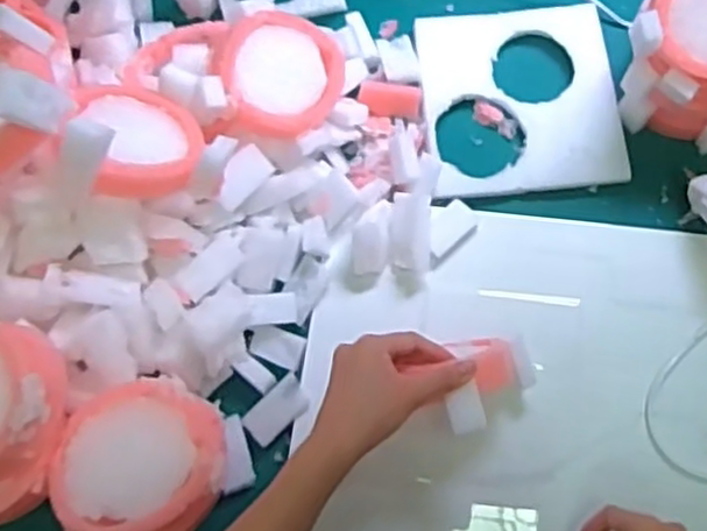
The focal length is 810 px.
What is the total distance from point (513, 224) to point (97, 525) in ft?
1.240

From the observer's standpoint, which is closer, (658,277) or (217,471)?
(217,471)

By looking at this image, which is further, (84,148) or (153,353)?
(153,353)

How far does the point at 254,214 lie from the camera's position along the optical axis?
26.01 inches

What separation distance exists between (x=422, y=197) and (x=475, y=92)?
0.129 m

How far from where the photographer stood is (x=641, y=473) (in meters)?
0.627

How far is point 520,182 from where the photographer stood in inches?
27.33

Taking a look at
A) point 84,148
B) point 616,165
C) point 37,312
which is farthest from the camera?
point 616,165

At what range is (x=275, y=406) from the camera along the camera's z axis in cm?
66.0

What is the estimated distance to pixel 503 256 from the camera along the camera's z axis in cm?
68.4

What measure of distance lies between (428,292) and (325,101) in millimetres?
180

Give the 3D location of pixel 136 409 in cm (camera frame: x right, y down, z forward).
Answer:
(-14.0, 9.2, 57.5)

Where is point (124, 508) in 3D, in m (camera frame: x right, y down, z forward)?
(-0.143, 0.151, 0.565)

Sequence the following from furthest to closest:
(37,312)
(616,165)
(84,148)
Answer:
(616,165) → (37,312) → (84,148)

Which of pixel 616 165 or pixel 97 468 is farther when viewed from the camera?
pixel 616 165

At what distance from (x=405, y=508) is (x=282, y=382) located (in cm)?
13.4

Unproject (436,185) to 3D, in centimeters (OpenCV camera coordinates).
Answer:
(7.2, -7.0, 68.7)

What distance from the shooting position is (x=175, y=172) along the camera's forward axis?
1.975 feet

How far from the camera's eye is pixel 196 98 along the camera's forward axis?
0.626m

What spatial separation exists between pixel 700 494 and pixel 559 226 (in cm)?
23.6

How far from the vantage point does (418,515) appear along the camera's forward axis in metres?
0.635

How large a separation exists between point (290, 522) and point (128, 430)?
0.153m

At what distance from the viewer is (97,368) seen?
2.025ft
